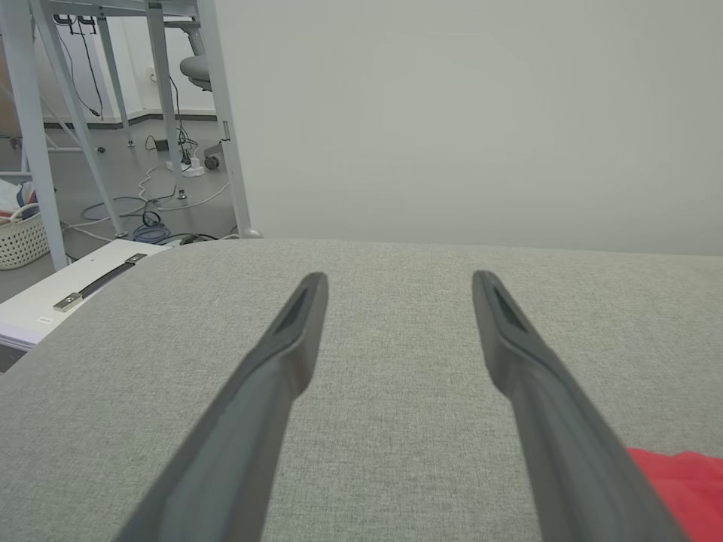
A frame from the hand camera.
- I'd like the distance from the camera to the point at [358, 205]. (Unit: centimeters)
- Close to 69.9cm.
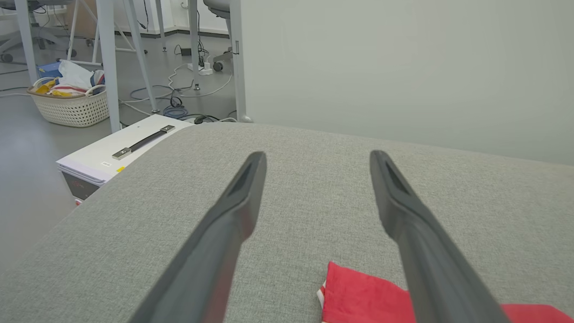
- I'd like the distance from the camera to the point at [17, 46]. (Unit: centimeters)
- Close to 219.9cm.
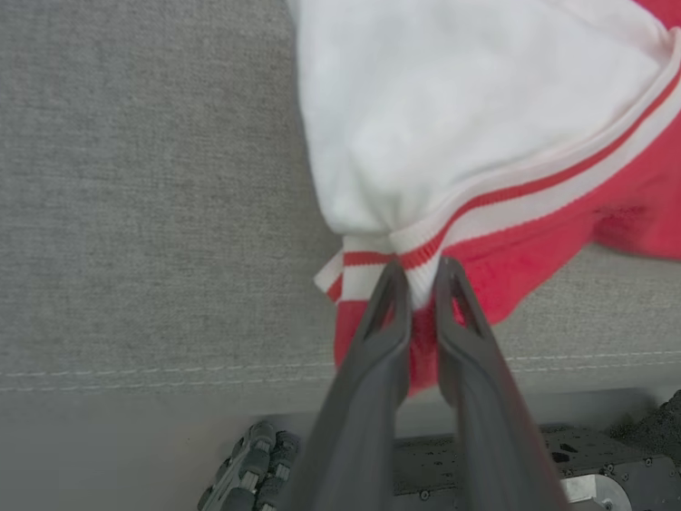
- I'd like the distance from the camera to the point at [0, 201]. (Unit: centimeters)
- Close to 14.3cm.
